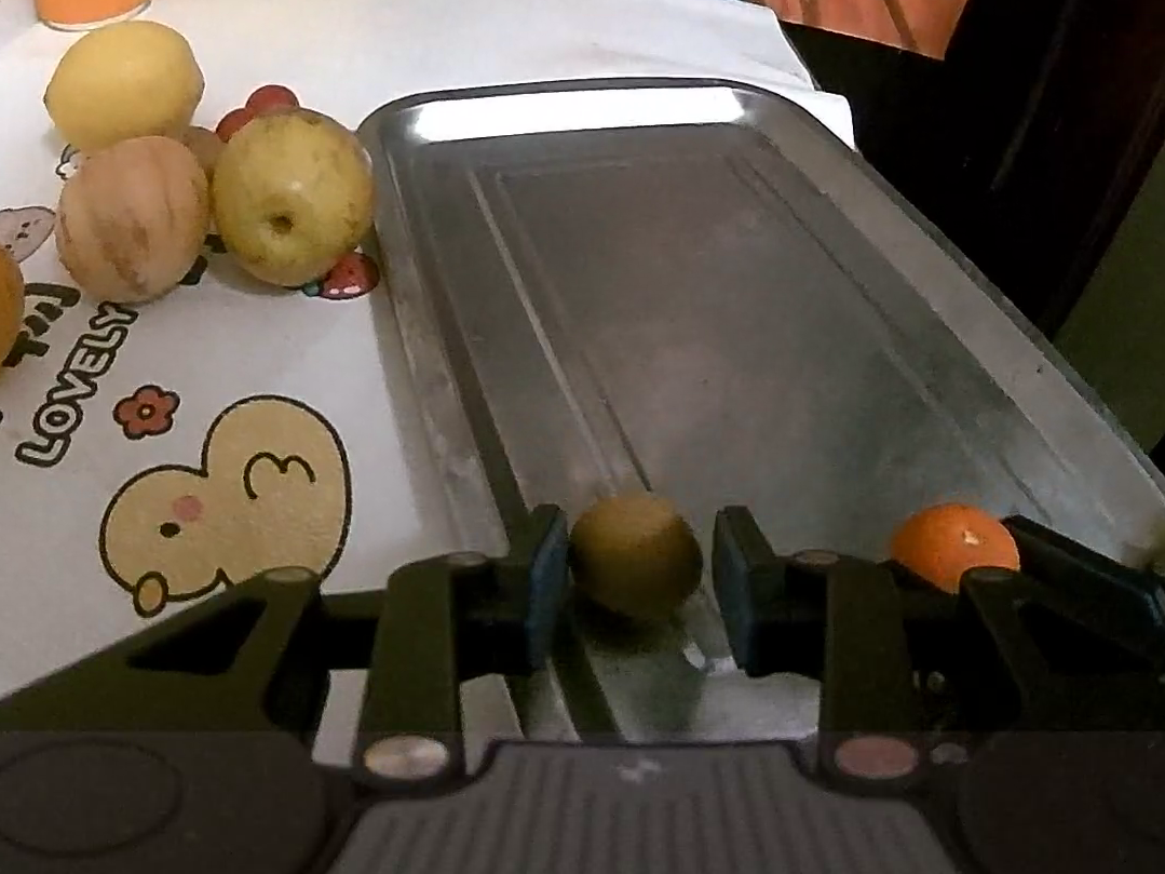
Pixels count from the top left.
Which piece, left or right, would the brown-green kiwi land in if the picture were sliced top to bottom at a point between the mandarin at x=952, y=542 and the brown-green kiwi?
left
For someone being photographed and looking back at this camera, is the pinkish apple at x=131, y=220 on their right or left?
right
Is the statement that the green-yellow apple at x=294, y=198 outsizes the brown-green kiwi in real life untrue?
no
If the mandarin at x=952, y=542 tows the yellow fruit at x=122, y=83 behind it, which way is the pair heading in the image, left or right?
right
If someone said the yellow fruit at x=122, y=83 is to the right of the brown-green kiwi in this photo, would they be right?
no
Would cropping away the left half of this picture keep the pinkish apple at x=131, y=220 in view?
no
